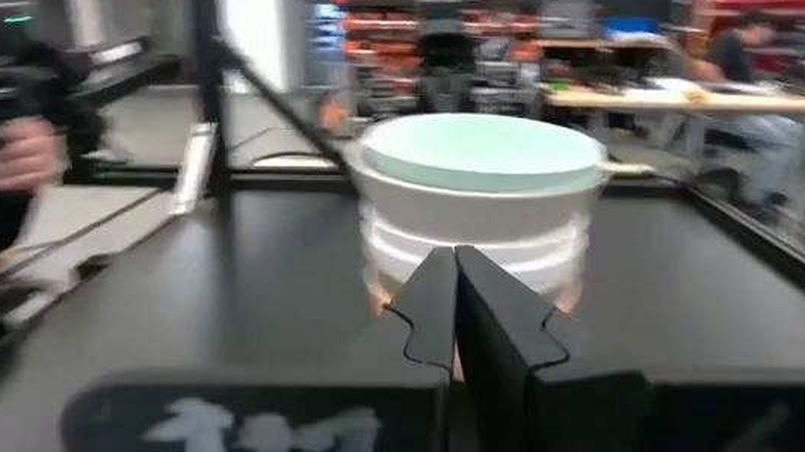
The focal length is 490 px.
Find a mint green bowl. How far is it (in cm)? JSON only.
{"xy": [473, 141], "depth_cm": 35.0}
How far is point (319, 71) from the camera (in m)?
4.943
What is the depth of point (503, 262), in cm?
28.7
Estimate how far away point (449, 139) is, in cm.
35.0
